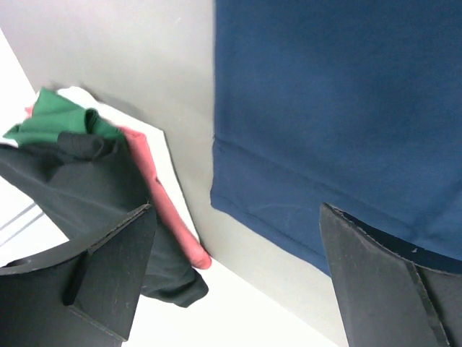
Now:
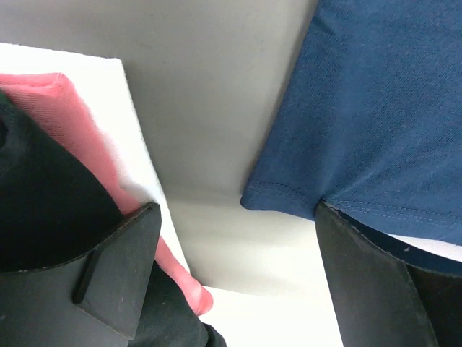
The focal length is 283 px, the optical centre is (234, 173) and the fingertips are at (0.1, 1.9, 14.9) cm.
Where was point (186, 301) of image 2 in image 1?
[186, 251]
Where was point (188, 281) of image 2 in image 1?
[192, 242]
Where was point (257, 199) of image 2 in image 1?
[216, 203]
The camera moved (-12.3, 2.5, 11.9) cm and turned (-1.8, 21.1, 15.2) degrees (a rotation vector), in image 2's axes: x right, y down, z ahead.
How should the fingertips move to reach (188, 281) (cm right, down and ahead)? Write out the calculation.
Same point in image 1: (192, 242)
Lens distortion: small
With the camera's turn undone = (192, 242) rotated by (1.8, -21.1, -15.2) degrees = (98, 265)
Parallax in x = 98 - 188 = -90 px
Pixels from centre = 98 - 234 = -136 px
Depth = (focal length × move right - pixels from centre × move ahead) / parallax = (283 × (-12.3) - (-136) × 11.9) / (-90) = (-3480.9 - (-1618.4)) / (-90) = -1862.5 / (-90) = 20.7 cm
Right of the camera = (x - centre x) × depth / focal length = (188 - 234) × 20.7 / 283 = -3.4 cm
Down from the camera = (y - centre y) × depth / focal length = (281 - 173) × 20.7 / 283 = 7.9 cm
Offset = (right, down, depth) - fingertips = (-3.4, 7.9, 20.7) - (0.1, 1.9, 14.9) = (-3.5, 6.0, 5.8) cm
Between the fingers? no
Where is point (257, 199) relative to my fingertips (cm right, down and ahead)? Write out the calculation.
Same point in image 1: (216, 203)
Lens distortion: small
With the camera's turn undone = (216, 203) rotated by (1.8, -21.1, -15.2) degrees = (114, 215)
Parallax in x = 114 - 257 = -143 px
Pixels from centre = 114 - 234 = -120 px
Depth = (focal length × move right - pixels from centre × move ahead) / parallax = (283 × (-12.3) - (-120) × 11.9) / (-143) = (-3480.9 - (-1428)) / (-143) = -2052.9 / (-143) = 14.4 cm
Right of the camera = (x - centre x) × depth / focal length = (257 - 234) × 14.4 / 283 = 1.2 cm
Down from the camera = (y - centre y) × depth / focal length = (199 - 173) × 14.4 / 283 = 1.3 cm
Offset = (right, down, depth) - fingertips = (1.2, 1.3, 14.4) - (0.1, 1.9, 14.9) = (1.1, -0.6, -0.5) cm
Between the fingers? yes
